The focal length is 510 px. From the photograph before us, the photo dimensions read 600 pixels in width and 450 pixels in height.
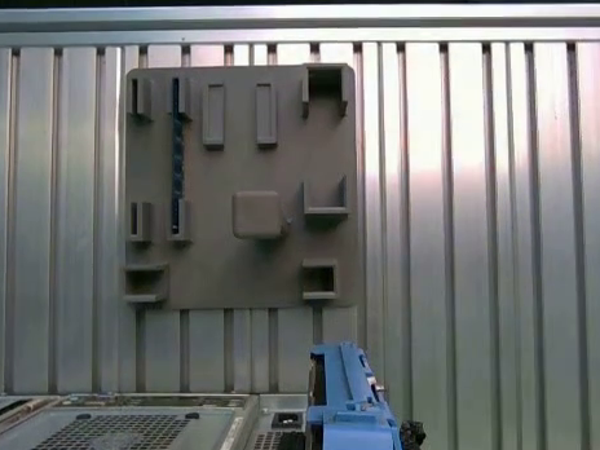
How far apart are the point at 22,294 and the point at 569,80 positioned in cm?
53.6

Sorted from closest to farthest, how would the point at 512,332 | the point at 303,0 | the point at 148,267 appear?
the point at 148,267 → the point at 512,332 → the point at 303,0

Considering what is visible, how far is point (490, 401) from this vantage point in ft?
1.459

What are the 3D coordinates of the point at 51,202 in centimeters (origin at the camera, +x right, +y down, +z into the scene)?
(-22.6, -2.0, 47.1)

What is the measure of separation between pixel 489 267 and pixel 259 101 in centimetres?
25.3

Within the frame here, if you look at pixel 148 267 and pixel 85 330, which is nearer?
pixel 148 267

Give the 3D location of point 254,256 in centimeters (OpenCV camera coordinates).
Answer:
(-4.0, 2.8, 45.4)

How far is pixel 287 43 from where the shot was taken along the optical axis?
0.474m

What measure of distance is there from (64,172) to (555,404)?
490 millimetres

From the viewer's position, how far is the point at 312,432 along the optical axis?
13.9cm

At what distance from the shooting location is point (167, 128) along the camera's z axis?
462 millimetres

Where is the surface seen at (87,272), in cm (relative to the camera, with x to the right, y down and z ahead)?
(-19.1, 4.3, 46.4)

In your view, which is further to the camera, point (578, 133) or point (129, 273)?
point (578, 133)

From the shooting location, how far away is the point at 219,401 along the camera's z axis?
418mm

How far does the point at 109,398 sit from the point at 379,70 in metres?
0.373

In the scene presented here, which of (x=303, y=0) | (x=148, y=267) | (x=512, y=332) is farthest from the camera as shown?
(x=303, y=0)

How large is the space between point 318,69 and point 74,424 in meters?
0.330

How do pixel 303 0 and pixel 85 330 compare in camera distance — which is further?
pixel 303 0

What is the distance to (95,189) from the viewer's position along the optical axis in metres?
0.470

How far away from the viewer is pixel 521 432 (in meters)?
0.442

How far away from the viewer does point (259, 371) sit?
45.2 centimetres

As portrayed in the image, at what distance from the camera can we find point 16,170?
1.556 ft

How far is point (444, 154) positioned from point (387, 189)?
6.1cm
